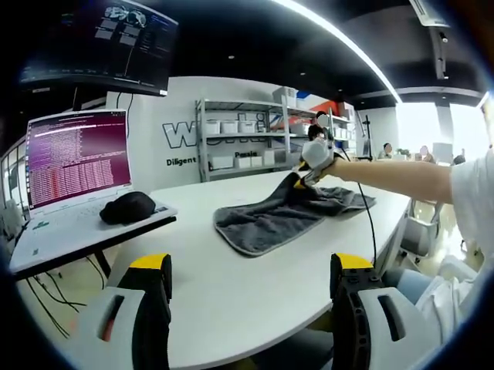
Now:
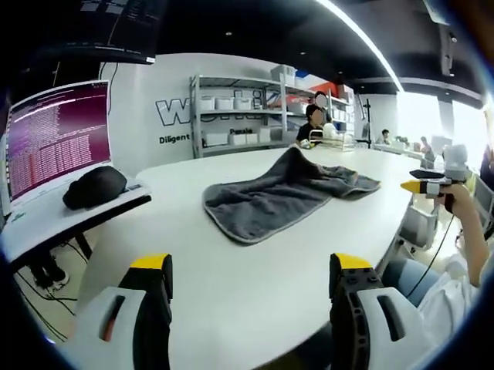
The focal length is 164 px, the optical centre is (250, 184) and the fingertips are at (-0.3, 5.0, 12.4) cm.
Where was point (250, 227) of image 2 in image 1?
[255, 243]
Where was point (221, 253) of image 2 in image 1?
[230, 265]
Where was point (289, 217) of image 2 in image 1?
[289, 234]
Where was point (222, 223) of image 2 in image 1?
[231, 239]
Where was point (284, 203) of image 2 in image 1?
[285, 223]
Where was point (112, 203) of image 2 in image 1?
[144, 221]
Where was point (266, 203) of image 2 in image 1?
[269, 224]
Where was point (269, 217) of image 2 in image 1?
[272, 235]
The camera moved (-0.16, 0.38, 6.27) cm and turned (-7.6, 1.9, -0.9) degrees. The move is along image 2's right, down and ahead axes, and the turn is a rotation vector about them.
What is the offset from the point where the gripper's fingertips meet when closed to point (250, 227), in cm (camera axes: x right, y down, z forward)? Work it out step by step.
Same point in image 1: (255, 243)
Lens distortion: small
Corrected for the turn = (255, 243) rotated by (7.6, -1.9, 0.9) degrees = (249, 219)
Shift in y = 219 - 227 = -8 px, too small to triangulate
Depth by eye ≈ 29.1 cm
Right of the camera ≈ 0.0 cm
Down from the camera ≈ 7.8 cm
From the fingertips = (right, down, depth) - fingertips = (0.0, 7.8, 29.1) - (-0.3, 5.0, 12.4) = (0.3, 2.8, 16.7) cm
Between the fingers? no
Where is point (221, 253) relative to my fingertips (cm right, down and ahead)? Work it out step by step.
Same point in image 1: (230, 265)
Lens distortion: too large to triangulate
Depth by eye ≈ 24.0 cm
Right of the camera ≈ -4.6 cm
Down from the camera ≈ 10.8 cm
From the fingertips = (right, down, depth) - fingertips = (-4.6, 10.8, 24.0) - (-0.3, 5.0, 12.4) = (-4.3, 5.8, 11.6) cm
Between the fingers? no
